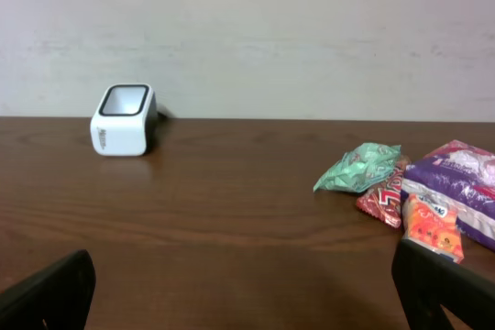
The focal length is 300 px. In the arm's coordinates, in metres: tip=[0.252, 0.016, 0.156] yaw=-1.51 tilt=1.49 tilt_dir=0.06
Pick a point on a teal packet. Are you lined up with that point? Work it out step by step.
Teal packet: pixel (364, 168)
Where the gripper would land if it went straight down: below the image
Gap right in the image ≈ 0.156 m
Gap up in the image ≈ 0.258 m
Image right, in the arm's axes = (cos(yaw), sin(yaw)) = (cos(-1.51), sin(-1.51)) = (0.061, -0.998)
Image up, in the arm's axes = (-sin(yaw), cos(yaw)) = (0.998, 0.061)
Move = gap right · image right + gap up · image up = 0.156 · (0.061, -0.998) + 0.258 · (0.998, 0.061) = (0.267, -0.140) m
New position = tip + move = (0.252, 0.016) + (0.267, -0.140) = (0.519, -0.124) m
Distance to move = √(0.267² + (-0.140)²) = 0.301 m
Lined up (within 0.02 m)? 0.301 ≥ 0.02, so no
